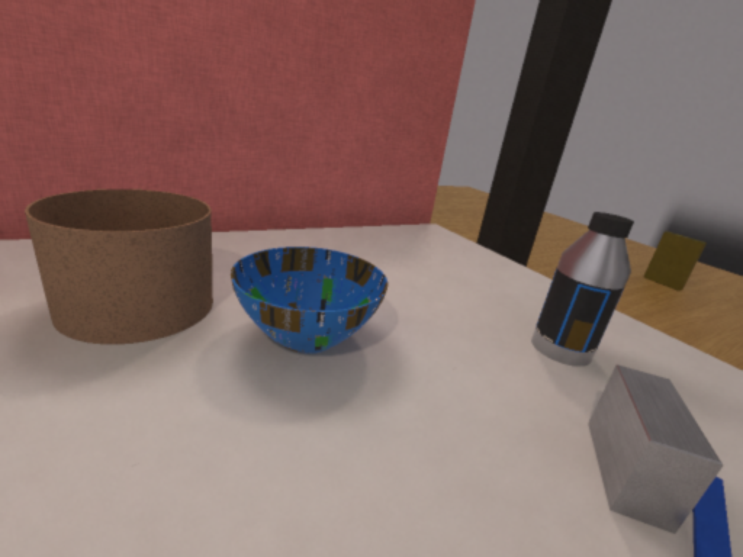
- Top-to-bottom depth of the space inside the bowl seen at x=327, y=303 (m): 0.052 m
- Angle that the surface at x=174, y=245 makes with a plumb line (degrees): 0 deg
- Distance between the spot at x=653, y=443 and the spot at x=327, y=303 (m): 0.250 m
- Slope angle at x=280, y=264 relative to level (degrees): 68 deg
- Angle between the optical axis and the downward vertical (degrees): 66 deg
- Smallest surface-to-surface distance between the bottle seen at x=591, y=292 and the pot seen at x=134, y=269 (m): 0.298 m
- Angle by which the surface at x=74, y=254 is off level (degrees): 90 deg
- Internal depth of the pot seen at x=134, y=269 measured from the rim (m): 0.080 m
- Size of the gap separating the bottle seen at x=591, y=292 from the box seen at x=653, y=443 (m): 0.075 m
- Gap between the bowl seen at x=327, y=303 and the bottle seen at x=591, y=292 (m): 0.151 m
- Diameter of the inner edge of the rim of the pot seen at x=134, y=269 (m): 0.117 m
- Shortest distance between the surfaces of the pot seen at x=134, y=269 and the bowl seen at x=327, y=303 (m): 0.029 m
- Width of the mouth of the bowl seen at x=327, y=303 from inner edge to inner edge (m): 0.118 m
